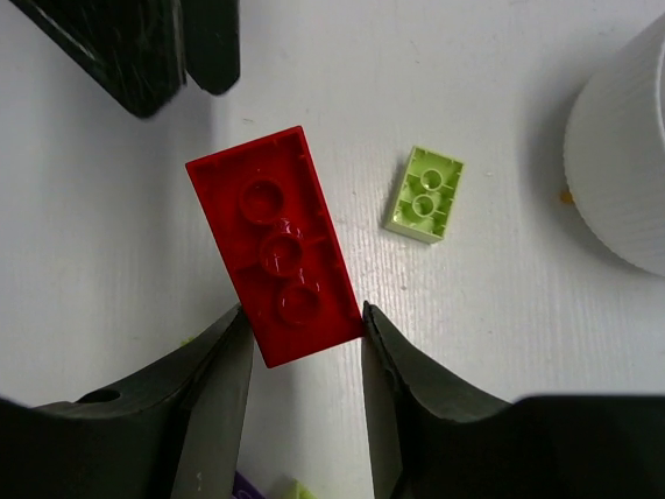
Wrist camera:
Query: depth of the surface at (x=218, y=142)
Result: Approximately 277 mm
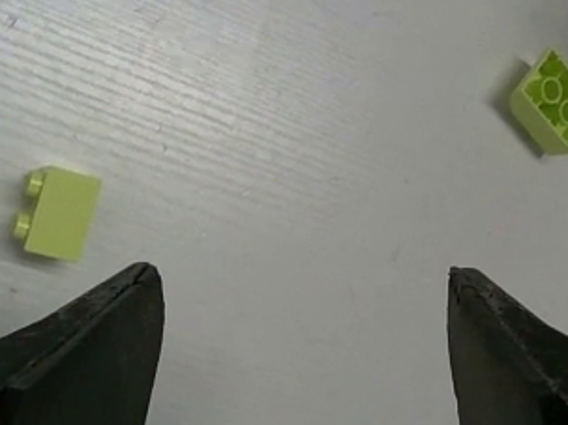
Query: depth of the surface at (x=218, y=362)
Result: Approximately 325 mm
